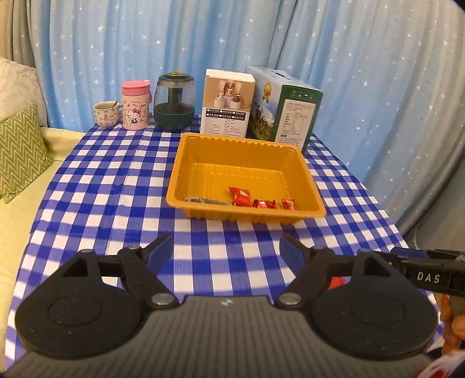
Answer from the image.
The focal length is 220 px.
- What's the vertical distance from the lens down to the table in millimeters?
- The camera is 295 mm above the table.
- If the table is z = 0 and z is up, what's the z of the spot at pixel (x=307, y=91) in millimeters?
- Measured up from the table, the spot at pixel (x=307, y=91) is at 192 mm.
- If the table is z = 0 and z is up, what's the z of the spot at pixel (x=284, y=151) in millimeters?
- The spot at pixel (x=284, y=151) is 58 mm above the table.
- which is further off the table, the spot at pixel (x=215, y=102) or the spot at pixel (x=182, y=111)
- The one that's higher is the spot at pixel (x=215, y=102).
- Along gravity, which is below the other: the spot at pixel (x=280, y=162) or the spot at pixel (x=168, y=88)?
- Of the spot at pixel (x=280, y=162) and the spot at pixel (x=168, y=88), the spot at pixel (x=280, y=162) is lower.
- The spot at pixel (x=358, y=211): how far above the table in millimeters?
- Relative to the table, the height of the spot at pixel (x=358, y=211) is 0 mm.
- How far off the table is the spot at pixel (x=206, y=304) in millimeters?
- Relative to the table, the height of the spot at pixel (x=206, y=304) is 230 mm.
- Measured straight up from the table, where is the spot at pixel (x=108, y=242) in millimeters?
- Relative to the table, the height of the spot at pixel (x=108, y=242) is 0 mm.
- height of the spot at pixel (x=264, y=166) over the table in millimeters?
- Relative to the table, the height of the spot at pixel (x=264, y=166) is 16 mm.
